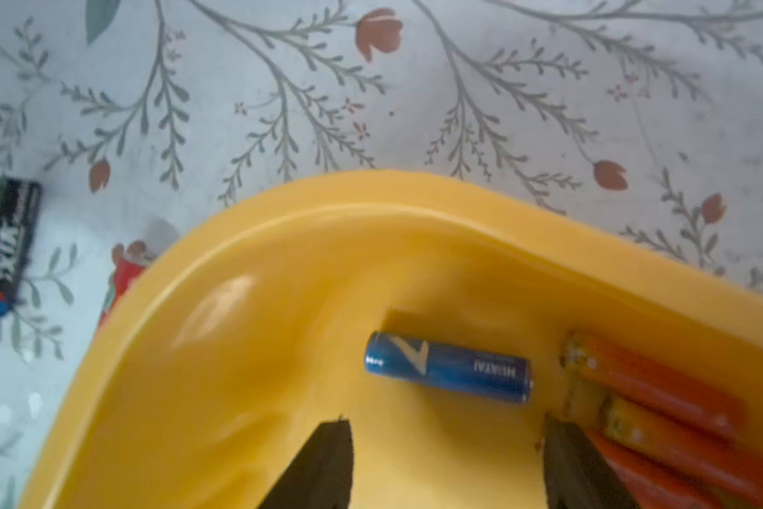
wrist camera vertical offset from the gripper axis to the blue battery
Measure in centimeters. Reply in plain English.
The up/down offset of the blue battery from the tool axis, in the tool frame, is 0.3 cm up.
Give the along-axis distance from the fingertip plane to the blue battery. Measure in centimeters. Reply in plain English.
In the pointing direction, the distance still to close between the jaws and the blue battery is 2.0 cm.
